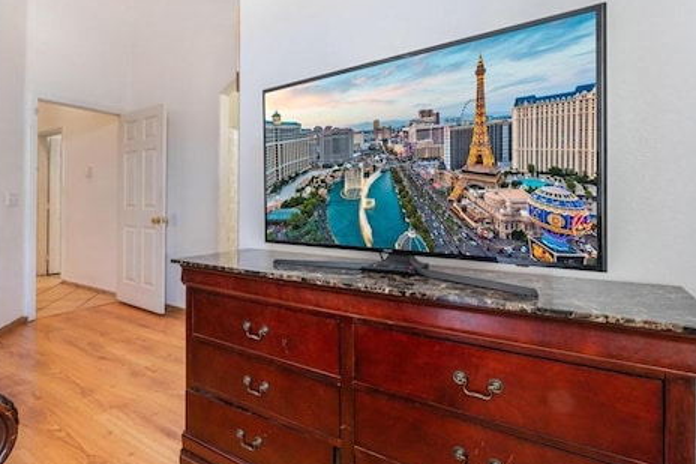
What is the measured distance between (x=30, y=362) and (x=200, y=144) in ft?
7.24

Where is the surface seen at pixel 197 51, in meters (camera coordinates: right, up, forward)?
(-1.44, 1.72, 3.94)

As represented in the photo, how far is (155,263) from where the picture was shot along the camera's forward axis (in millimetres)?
4144

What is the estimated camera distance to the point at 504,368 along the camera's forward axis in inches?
46.4

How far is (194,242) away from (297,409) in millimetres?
2897

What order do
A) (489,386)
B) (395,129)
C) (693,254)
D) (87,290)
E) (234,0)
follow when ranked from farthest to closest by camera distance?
(87,290) > (234,0) > (395,129) > (693,254) > (489,386)

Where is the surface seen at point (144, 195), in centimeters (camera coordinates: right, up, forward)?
(-208, 37, 425)

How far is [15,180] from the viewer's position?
3.53 m

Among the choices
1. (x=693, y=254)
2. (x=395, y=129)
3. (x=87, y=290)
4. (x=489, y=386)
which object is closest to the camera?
(x=489, y=386)

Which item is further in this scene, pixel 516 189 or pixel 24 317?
pixel 24 317

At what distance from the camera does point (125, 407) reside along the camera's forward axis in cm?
234

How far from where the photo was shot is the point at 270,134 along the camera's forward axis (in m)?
2.16

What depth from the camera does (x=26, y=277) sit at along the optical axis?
12.3ft

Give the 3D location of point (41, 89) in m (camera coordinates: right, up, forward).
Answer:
(-2.86, 1.33, 3.73)

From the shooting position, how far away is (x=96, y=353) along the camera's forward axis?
3.09 m

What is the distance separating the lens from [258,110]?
230 centimetres

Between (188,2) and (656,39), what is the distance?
3.90m

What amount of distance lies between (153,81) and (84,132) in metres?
1.45

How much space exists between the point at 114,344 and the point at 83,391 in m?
0.84

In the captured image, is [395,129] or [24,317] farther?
[24,317]

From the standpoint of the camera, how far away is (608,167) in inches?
58.0

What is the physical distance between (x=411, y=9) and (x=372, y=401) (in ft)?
5.05

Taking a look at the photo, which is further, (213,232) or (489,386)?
(213,232)
